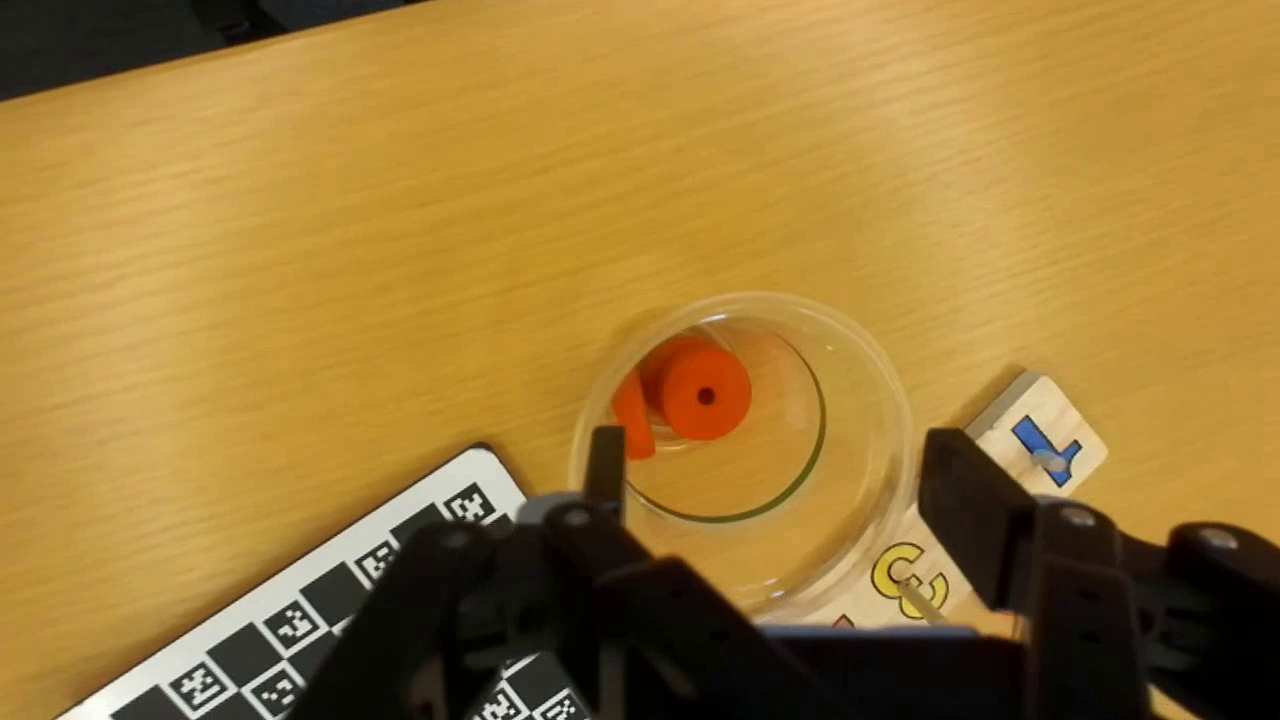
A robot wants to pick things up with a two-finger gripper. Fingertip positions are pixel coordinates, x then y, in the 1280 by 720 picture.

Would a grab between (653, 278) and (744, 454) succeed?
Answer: Yes

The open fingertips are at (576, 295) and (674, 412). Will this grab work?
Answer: No

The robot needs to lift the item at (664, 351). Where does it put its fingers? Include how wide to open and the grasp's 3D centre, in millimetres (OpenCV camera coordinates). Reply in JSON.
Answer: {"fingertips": [[637, 316], [715, 446]], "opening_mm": 63, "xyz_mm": [14, 8, 291]}

